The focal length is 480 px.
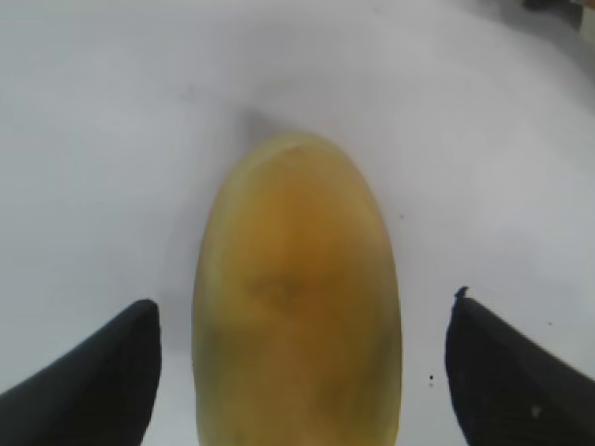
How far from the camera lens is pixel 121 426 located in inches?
3.86

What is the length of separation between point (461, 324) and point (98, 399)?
0.076 m

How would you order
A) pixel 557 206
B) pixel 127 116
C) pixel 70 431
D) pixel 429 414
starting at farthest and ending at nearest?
pixel 429 414 > pixel 557 206 > pixel 127 116 > pixel 70 431

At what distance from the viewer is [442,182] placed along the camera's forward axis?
0.539 ft

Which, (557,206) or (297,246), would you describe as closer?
(297,246)

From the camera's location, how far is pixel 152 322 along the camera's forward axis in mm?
113

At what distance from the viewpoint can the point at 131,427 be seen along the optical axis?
10.3 centimetres

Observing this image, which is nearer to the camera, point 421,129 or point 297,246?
point 297,246

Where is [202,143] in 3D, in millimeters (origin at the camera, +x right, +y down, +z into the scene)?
(-31, -26, 154)

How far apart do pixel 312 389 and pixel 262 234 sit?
1.37 inches

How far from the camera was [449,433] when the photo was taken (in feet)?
0.641

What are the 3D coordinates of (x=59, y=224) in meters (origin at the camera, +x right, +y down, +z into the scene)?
(-0.077, 0.001, 0.158)

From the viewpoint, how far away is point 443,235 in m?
0.170

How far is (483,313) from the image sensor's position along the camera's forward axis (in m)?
0.110

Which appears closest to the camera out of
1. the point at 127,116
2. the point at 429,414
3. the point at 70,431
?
the point at 70,431

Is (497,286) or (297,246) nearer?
(297,246)

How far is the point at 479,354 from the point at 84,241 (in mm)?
125

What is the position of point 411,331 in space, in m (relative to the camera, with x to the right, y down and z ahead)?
(0.042, 0.040, 0.180)

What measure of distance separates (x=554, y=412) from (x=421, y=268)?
98 millimetres

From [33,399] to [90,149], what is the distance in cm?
9.4

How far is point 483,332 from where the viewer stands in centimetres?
10.0

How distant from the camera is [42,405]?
0.246ft
